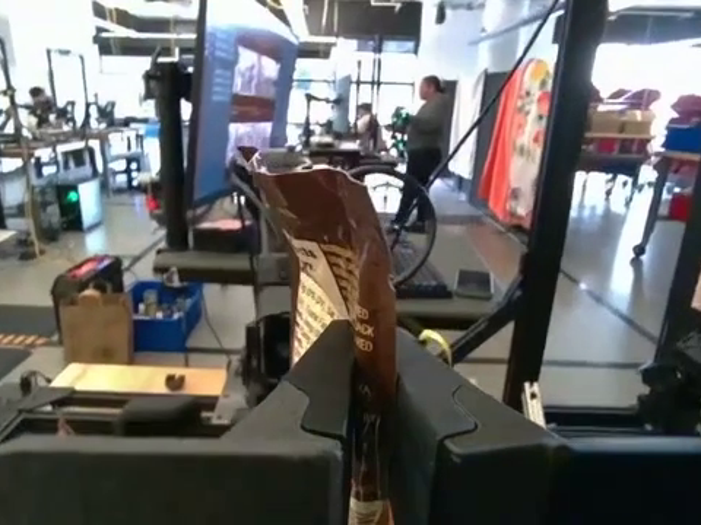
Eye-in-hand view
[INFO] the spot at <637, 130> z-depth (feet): 14.9
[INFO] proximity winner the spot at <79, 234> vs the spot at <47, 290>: spot at <47, 290>
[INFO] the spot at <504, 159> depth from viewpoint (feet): 17.2
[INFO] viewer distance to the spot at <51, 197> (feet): 14.5
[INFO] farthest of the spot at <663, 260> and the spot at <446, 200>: spot at <446, 200>
